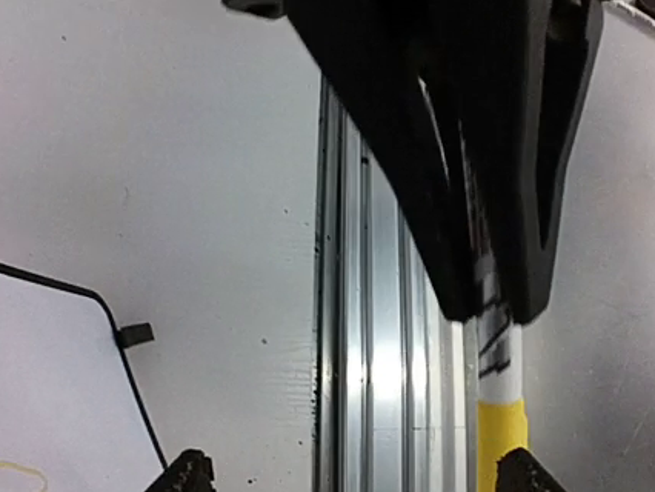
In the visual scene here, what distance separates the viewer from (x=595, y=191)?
0.45 m

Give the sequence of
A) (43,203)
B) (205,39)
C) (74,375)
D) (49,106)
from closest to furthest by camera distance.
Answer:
(74,375), (43,203), (49,106), (205,39)

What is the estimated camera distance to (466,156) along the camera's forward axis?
0.306 ft

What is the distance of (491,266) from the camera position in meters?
0.10

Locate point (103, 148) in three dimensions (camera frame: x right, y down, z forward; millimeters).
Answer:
(-183, -77, 396)

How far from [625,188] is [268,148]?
1.124 feet

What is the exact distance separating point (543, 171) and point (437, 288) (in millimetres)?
37

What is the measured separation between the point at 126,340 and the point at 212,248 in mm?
96

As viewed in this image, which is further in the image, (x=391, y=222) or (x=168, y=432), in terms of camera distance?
(x=391, y=222)

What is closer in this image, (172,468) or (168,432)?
(172,468)

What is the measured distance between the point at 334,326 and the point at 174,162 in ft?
0.59

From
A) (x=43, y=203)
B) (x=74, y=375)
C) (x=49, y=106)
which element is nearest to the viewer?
(x=74, y=375)

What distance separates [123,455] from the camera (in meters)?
0.27

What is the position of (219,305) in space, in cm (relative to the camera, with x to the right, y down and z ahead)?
(-7.9, 4.3, 37.4)

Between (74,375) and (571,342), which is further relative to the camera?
(571,342)

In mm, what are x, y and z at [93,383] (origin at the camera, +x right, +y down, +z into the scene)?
(-137, 81, 279)

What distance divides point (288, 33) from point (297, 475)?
37.6 cm

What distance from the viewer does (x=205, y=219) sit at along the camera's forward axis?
0.39 m

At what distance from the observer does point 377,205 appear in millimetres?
408

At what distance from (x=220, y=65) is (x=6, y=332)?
30.2cm

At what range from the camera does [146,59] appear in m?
0.43

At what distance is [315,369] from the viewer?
371mm

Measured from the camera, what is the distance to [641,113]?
49.1 centimetres
